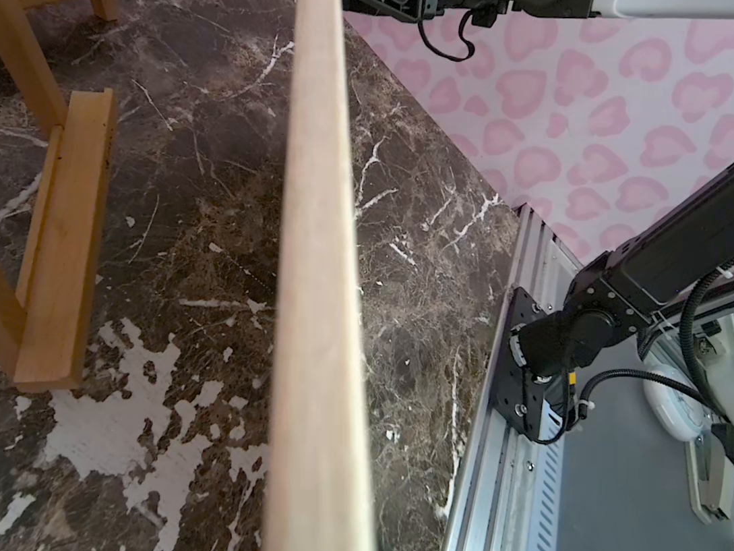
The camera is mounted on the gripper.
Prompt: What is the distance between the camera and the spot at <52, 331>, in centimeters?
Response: Looks like 22.1 centimeters.

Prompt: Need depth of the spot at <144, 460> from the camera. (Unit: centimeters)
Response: I'd estimate 27.1 centimeters.

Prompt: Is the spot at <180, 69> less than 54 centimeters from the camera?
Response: Yes

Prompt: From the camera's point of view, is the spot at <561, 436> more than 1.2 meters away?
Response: No

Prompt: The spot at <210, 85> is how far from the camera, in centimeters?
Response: Roughly 44.2 centimeters from the viewpoint.

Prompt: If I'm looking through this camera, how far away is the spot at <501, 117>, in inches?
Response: It's about 29.8 inches away.

